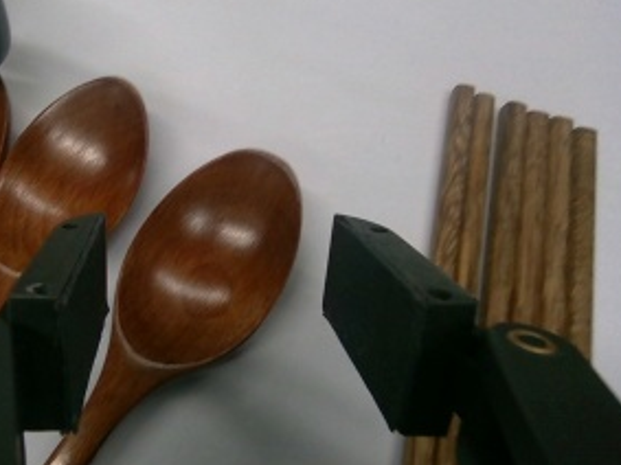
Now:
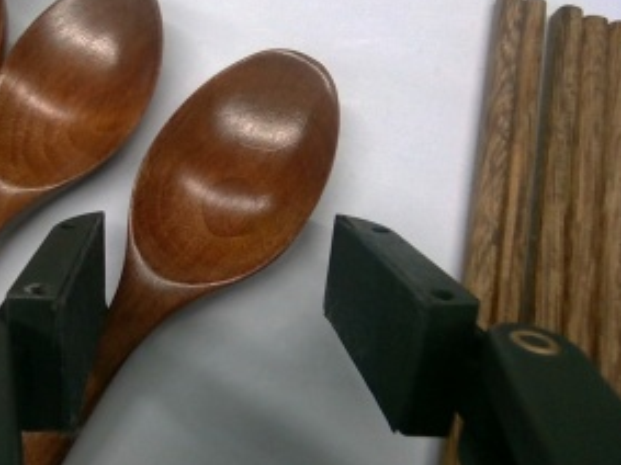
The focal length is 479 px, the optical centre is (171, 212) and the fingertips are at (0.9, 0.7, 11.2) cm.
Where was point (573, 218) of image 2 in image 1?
[516, 303]
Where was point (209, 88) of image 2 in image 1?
[188, 183]
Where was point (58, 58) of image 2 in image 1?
[54, 151]
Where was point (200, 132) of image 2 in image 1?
[180, 222]
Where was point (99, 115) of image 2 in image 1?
[91, 205]
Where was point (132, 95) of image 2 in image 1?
[120, 188]
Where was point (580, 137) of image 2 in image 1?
[523, 226]
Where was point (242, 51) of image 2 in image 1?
[217, 150]
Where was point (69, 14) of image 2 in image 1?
[65, 113]
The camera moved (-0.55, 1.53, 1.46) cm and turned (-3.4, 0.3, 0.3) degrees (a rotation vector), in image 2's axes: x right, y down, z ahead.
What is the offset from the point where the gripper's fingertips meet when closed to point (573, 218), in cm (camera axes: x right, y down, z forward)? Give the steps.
In image 1: (516, 303)
Lens distortion: small
With the camera's turn undone = (516, 303) rotated by (3.4, -0.3, -0.3) degrees = (509, 272)
Shift in x = 509 − 573 = -64 px
Pixels from centre = 509 − 171 = 338 px
Depth = (focal length × move right − pixels from centre × move ahead) ÷ shift = (479 × (-0.55) − 338 × 1.46) ÷ (-64) = (-263.45 − 493.48) ÷ (-64) = -756.93 ÷ (-64) = 11.8 cm
Right of the camera = (x − centre x) × depth ÷ focal length = (573 − 171) × 11.8 ÷ 479 = 9.9 cm
Down from the camera = (y − centre y) × depth ÷ focal length = (218 − 212) × 11.8 ÷ 479 = 0.1 cm
From the fingertips = (right, down, depth) − fingertips = (9.9, 0.1, 11.8) − (0.9, 0.7, 11.2) = (9.0, -0.6, 0.6) cm
Would closing now pinch that exact spot? no
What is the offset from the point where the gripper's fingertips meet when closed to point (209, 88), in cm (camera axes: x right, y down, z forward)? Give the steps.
In image 1: (188, 183)
Lens distortion: small
With the camera's turn undone = (188, 183) rotated by (3.4, -0.3, -0.3) degrees = (185, 154)
Shift in y = 154 − 88 = 66 px
Pixels from centre = 154 − 212 = -58 px
Depth = (focal length × move down − pixels from centre × move ahead) ÷ shift = (479 × 1.53 − (-58) × 1.46) ÷ 66 = (732.87 − (-84.68)) ÷ 66 = 817.55 ÷ 66 = 12.4 cm
Right of the camera = (x − centre x) × depth ÷ focal length = (209 − 171) × 12.4 ÷ 479 = 1.0 cm
Down from the camera = (y − centre y) × depth ÷ focal length = (88 − 212) × 12.4 ÷ 479 = -3.2 cm
From the fingertips = (right, down, depth) − fingertips = (1.0, -3.2, 12.4) − (0.9, 0.7, 11.2) = (0.1, -3.9, 1.2) cm
Would closing now pinch that exact spot? no
